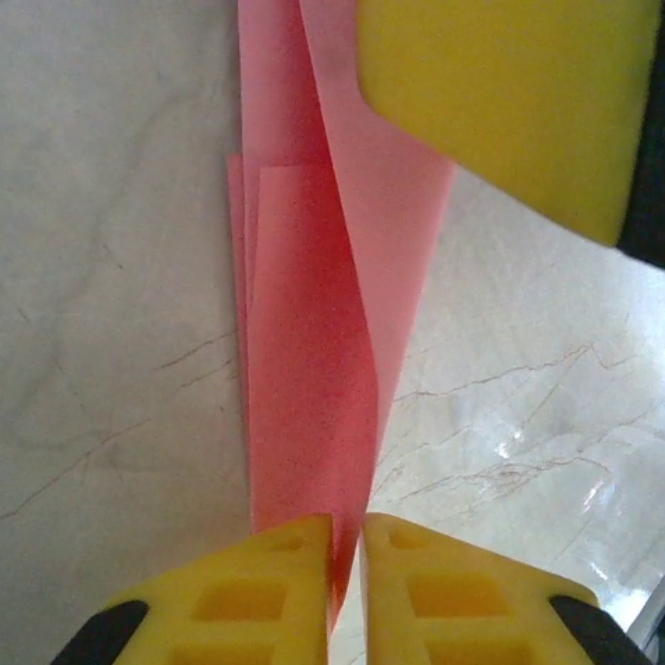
In tool coordinates, the vertical delta from the gripper's pointing axis to the paper plane located at x=308, y=320 is 35 mm up.
Moving straight along its axis, the tool tip reaches the level of the paper plane located at x=308, y=320 after 14 mm.
Measured left/right from the fingertips, the paper plane located at x=308, y=320 sits 6 mm left.
